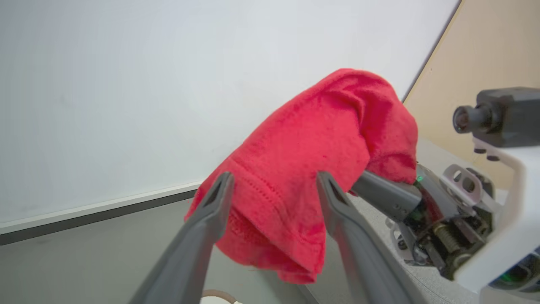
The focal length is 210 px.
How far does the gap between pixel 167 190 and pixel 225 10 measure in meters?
0.562

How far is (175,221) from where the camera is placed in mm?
692

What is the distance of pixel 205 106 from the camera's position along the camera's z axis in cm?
61.1

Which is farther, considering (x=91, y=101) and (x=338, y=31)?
(x=338, y=31)

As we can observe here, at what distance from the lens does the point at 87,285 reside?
0.469 meters

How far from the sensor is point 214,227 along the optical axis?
8.2 centimetres

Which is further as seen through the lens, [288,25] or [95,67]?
[288,25]

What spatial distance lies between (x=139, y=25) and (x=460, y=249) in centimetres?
59.4

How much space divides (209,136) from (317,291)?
1.759 feet

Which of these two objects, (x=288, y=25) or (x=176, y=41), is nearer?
(x=176, y=41)

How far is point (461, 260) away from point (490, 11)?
4.724 feet

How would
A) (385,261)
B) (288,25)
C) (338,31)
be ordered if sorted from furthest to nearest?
(338,31) > (288,25) > (385,261)

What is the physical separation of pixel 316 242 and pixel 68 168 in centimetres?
62.6

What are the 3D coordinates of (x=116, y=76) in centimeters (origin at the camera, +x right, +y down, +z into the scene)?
(-34.0, -18.7, 44.0)

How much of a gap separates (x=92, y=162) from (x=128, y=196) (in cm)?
15.6

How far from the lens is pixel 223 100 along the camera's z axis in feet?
2.088

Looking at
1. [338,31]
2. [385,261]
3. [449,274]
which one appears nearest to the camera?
[385,261]

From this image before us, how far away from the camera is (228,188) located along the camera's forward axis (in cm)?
9.4

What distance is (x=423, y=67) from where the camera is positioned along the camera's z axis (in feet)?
4.631

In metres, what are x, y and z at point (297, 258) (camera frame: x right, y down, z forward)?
(0.015, 0.053, 0.113)

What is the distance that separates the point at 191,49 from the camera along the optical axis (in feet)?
1.654

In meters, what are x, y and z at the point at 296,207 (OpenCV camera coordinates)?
(0.015, 0.026, 0.117)

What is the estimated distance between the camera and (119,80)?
44.7 cm
